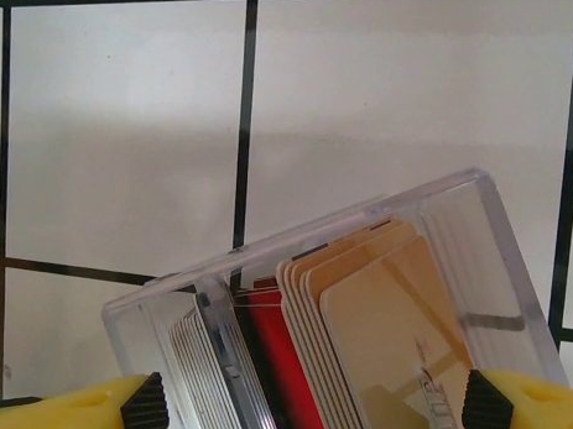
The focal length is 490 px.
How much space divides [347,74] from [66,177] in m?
0.110

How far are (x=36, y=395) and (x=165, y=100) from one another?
127 mm

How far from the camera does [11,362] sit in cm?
19.7

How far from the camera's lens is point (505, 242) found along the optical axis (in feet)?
0.465

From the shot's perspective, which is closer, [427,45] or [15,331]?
[427,45]

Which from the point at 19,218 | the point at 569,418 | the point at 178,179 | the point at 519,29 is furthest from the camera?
the point at 19,218

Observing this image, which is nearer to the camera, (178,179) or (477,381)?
(477,381)

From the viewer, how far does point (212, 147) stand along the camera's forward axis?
167mm

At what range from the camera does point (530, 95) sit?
138mm

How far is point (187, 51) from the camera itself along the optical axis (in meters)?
0.168

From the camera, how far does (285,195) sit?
0.528ft

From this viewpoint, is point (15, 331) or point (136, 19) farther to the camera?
point (15, 331)

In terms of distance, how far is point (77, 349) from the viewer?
0.187 meters

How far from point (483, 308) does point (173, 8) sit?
5.57 inches

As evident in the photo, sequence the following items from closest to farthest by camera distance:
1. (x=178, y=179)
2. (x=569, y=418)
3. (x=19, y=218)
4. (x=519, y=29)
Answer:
(x=569, y=418) → (x=519, y=29) → (x=178, y=179) → (x=19, y=218)

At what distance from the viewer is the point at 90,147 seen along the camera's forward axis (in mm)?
181

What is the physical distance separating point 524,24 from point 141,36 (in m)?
0.124

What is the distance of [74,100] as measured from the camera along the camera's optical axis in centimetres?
18.2

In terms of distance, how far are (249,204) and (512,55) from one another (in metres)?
0.093

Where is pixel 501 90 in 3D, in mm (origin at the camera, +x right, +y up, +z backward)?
(63, 36, -140)

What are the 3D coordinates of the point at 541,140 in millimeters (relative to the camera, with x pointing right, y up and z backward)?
(74, 21, -138)

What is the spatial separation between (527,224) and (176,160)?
4.54 inches

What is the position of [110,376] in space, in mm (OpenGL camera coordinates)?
(-66, -61, -184)
